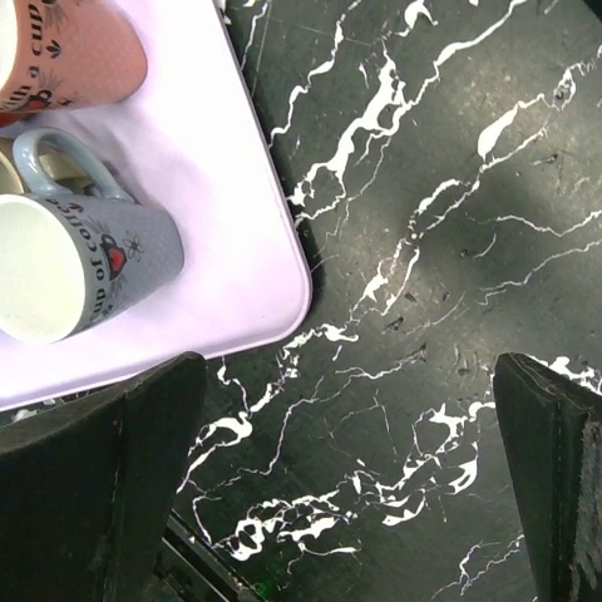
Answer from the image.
From the end effector fingertips to the blue-grey cup @ (64,260) it is 15 cm.
Along the camera's viewing axis, the pink cup @ (44,53) is 20 cm out.
With respect to the gripper tips, the lateral displacement of the lilac tray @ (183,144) is 10 cm left.
Measured along the approach axis, the fingertips are short of the lilac tray by 17 cm.
The side offset from the fingertips to the pink cup @ (44,53) works out to 13 cm left.
